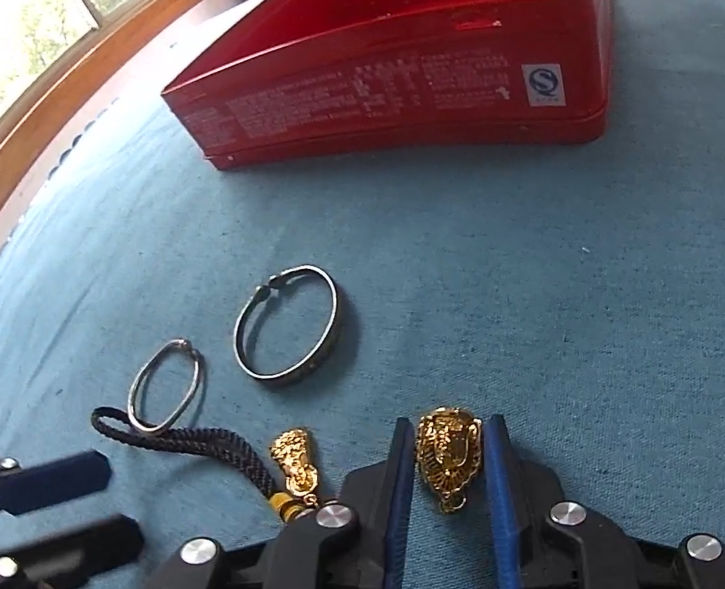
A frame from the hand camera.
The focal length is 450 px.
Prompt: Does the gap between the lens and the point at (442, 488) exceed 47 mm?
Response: yes

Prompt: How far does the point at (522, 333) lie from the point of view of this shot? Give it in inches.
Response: The point at (522, 333) sits about 5.2 in away.

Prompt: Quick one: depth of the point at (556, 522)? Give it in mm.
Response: Roughly 70 mm from the viewpoint.

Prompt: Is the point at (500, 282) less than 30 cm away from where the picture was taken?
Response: yes

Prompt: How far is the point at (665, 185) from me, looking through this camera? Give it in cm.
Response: Roughly 13.6 cm from the viewpoint.

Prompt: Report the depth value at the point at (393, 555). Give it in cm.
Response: Its depth is about 7.2 cm.

